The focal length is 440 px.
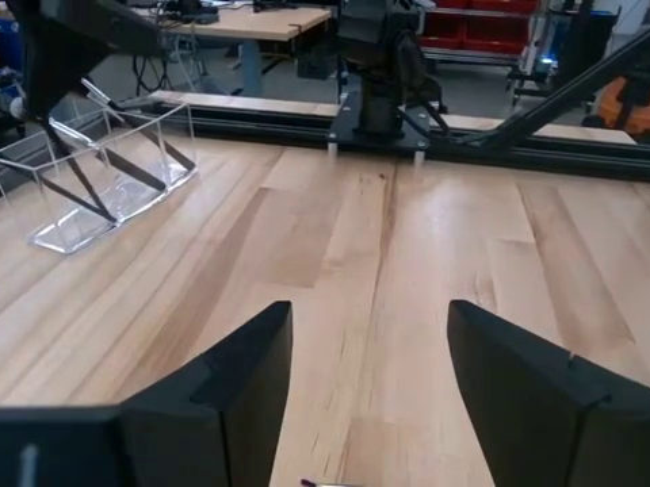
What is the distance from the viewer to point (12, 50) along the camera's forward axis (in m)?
2.666

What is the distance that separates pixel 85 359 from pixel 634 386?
0.983 feet

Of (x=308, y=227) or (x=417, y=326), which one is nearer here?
(x=417, y=326)

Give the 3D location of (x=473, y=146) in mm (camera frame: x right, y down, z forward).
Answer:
(179, -117, 527)

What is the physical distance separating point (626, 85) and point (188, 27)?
255.0 cm

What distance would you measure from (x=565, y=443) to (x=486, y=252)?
34.1 cm

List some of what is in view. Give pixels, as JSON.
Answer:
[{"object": "clear holder", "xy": [102, 177]}]

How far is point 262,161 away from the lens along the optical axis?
1.742ft

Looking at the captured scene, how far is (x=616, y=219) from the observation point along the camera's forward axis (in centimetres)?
43.4

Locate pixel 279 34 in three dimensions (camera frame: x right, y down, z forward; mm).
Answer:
(-166, -766, 1612)

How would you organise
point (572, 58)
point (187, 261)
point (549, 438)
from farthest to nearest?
1. point (572, 58)
2. point (187, 261)
3. point (549, 438)

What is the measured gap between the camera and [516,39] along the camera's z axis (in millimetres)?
3563

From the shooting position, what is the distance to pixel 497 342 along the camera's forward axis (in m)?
0.079

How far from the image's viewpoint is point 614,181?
0.507 meters

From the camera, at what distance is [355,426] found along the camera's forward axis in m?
0.244

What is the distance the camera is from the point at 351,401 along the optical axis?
0.258 m

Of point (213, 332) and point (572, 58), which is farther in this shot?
point (572, 58)

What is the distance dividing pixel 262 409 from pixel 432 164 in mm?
493
